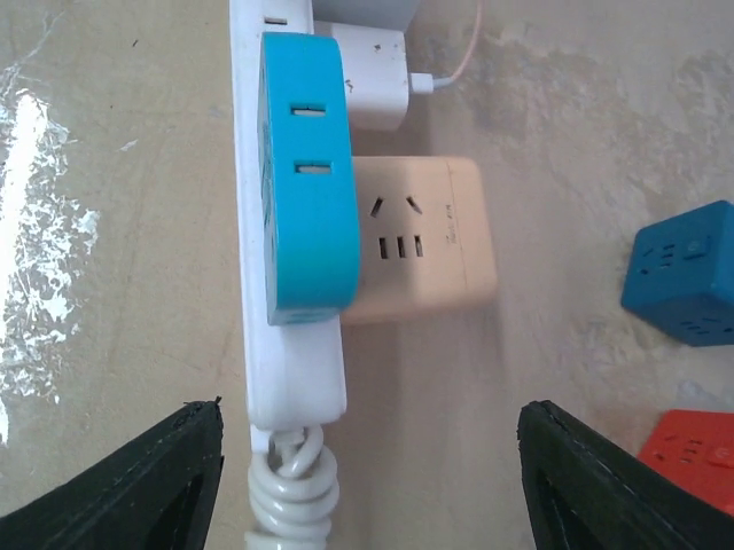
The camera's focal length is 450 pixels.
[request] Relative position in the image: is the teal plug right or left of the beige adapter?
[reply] Left
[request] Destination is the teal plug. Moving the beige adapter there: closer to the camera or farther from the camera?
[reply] Closer
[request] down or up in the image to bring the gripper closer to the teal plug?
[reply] Up
